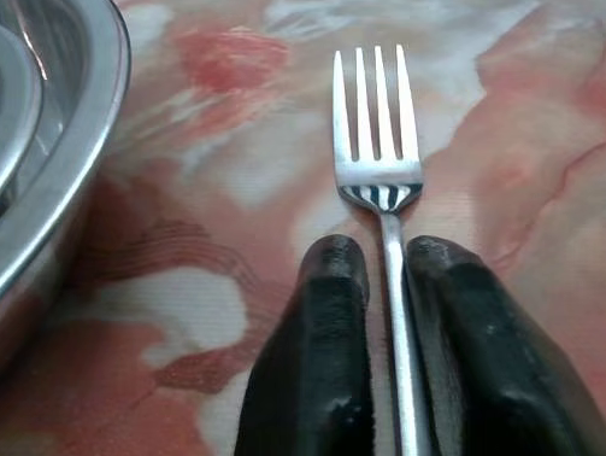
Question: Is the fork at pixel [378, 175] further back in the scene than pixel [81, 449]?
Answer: Yes

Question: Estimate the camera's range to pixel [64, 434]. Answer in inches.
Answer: About 3.7 in

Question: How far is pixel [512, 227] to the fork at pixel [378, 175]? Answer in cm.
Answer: About 3.6 cm

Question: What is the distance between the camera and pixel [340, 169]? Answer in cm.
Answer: About 13.1 cm

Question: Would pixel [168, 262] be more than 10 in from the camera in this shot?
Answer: No

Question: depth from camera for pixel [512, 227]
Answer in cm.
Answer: About 11.5 cm

